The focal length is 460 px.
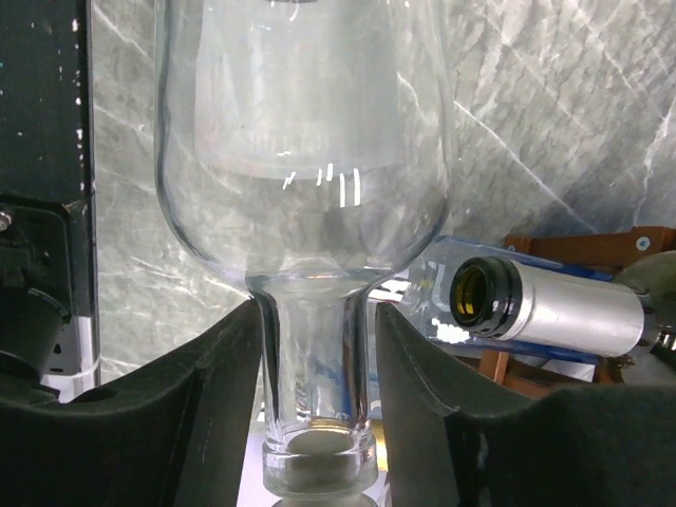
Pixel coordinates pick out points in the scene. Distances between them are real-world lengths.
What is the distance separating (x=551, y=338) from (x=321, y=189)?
9.9 centimetres

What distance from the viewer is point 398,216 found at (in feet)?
0.471

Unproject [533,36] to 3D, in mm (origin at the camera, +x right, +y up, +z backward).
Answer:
(107, 119, -249)

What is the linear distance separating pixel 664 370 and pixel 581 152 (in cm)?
17.7

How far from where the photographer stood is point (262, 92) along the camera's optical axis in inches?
5.26

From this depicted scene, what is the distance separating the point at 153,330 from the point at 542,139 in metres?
0.338

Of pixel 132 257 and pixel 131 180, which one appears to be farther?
pixel 132 257

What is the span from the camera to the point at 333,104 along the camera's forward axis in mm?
136

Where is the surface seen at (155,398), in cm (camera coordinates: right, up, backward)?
(-2.7, -2.2, -6.8)

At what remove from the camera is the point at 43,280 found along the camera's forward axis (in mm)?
324

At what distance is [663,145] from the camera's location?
31.1 centimetres

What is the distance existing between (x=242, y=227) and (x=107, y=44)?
0.161 m

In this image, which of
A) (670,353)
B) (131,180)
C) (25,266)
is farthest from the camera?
(25,266)

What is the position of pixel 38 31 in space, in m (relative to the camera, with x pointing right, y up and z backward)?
(-0.145, 0.108, -0.218)

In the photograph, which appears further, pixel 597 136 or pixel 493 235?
pixel 493 235

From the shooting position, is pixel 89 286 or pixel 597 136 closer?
pixel 597 136

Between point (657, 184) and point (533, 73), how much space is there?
152 millimetres

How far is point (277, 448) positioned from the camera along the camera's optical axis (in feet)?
0.448

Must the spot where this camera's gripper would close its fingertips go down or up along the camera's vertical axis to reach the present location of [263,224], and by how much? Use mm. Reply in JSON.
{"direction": "up", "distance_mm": 26}

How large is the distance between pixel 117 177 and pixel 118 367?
0.730ft

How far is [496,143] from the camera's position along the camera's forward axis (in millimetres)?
296

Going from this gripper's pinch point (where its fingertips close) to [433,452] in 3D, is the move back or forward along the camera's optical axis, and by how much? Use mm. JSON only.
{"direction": "back", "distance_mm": 92}

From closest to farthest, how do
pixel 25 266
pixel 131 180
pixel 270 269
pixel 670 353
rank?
pixel 270 269 < pixel 670 353 < pixel 131 180 < pixel 25 266

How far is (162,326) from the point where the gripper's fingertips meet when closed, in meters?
0.287

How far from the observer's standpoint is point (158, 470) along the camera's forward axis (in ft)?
0.202

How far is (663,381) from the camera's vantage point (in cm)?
18.1

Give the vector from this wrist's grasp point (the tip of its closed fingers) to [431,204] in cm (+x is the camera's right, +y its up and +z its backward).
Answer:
(3.7, 3.4, -0.1)
